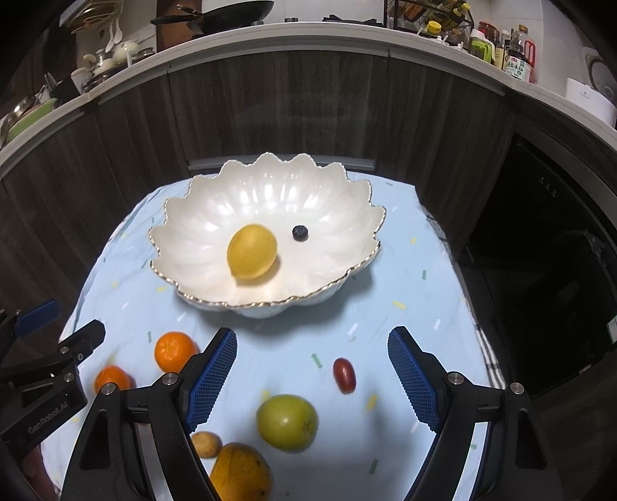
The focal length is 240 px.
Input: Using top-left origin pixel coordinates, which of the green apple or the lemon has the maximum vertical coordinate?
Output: The green apple.
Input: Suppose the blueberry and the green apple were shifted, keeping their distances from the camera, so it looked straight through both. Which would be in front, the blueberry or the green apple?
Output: The green apple.
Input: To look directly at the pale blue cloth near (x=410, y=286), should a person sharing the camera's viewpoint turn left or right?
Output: Right.
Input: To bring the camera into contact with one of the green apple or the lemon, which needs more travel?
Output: The lemon.
